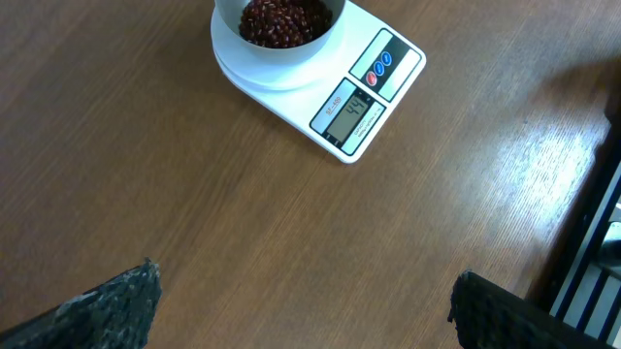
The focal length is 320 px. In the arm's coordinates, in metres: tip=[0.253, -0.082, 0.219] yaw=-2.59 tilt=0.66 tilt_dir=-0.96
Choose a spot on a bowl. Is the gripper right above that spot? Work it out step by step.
Bowl: pixel (292, 54)
Going straight down, the gripper lands at: (319, 253)
Error right in the picture ~ -0.024 m
Error up in the picture ~ 0.176 m
Picture right, in the arm's axes = (cos(yaw), sin(yaw)) = (cos(-2.59), sin(-2.59)) = (-0.852, -0.524)
Picture up, in the arm's axes = (-sin(yaw), cos(yaw)) = (0.524, -0.852)
Move = error right * picture right + error up * picture up = -0.024 * (-0.852, -0.524) + 0.176 * (0.524, -0.852) = (0.113, -0.137) m
Target = tip + move = (0.253, -0.082) + (0.113, -0.137) = (0.366, -0.219) m
Distance to move = sqrt(0.113**2 + (-0.137)**2) = 0.178 m
Lined up (within 0.02 m)? 0.178 >= 0.02, so no
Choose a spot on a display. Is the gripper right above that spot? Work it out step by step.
Display: pixel (347, 117)
Going straight down, the gripper lands at: (319, 253)
Error right in the picture ~ 0.029 m
Error up in the picture ~ 0.139 m
Picture right, in the arm's axes = (cos(yaw), sin(yaw)) = (cos(-2.59), sin(-2.59)) = (-0.852, -0.524)
Picture up, in the arm's axes = (-sin(yaw), cos(yaw)) = (0.524, -0.852)
Move = error right * picture right + error up * picture up = 0.029 * (-0.852, -0.524) + 0.139 * (0.524, -0.852) = (0.048, -0.134) m
Target = tip + move = (0.253, -0.082) + (0.048, -0.134) = (0.301, -0.216) m
Distance to move = sqrt(0.048**2 + (-0.134)**2) = 0.142 m
Lined up (within 0.02 m)? 0.142 >= 0.02, so no
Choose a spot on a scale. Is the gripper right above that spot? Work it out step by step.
Scale: pixel (335, 93)
Going straight down, the gripper lands at: (319, 253)
Error right in the picture ~ 0.015 m
Error up in the picture ~ 0.164 m
Picture right, in the arm's axes = (cos(yaw), sin(yaw)) = (cos(-2.59), sin(-2.59)) = (-0.852, -0.524)
Picture up, in the arm's axes = (-sin(yaw), cos(yaw)) = (0.524, -0.852)
Move = error right * picture right + error up * picture up = 0.015 * (-0.852, -0.524) + 0.164 * (0.524, -0.852) = (0.073, -0.148) m
Target = tip + move = (0.253, -0.082) + (0.073, -0.148) = (0.326, -0.230) m
Distance to move = sqrt(0.073**2 + (-0.148)**2) = 0.165 m
Lined up (within 0.02 m)? 0.165 >= 0.02, so no
